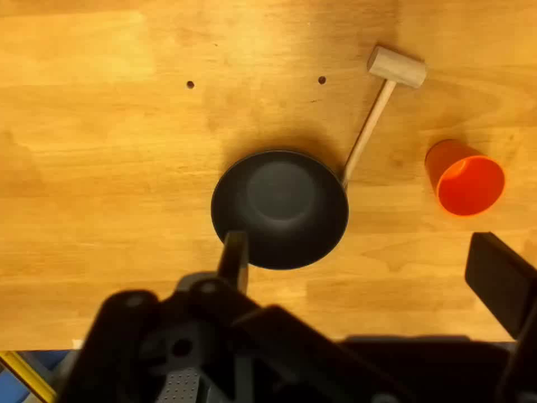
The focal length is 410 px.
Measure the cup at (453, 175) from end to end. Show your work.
Physical size ≈ 9.5 cm
Edges: (425, 159), (496, 200)
Size in the image = √((496 − 425)² + (200 − 159)²) = 82 px
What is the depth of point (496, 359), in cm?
9.0
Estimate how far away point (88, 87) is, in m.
0.508
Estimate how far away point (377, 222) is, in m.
0.588
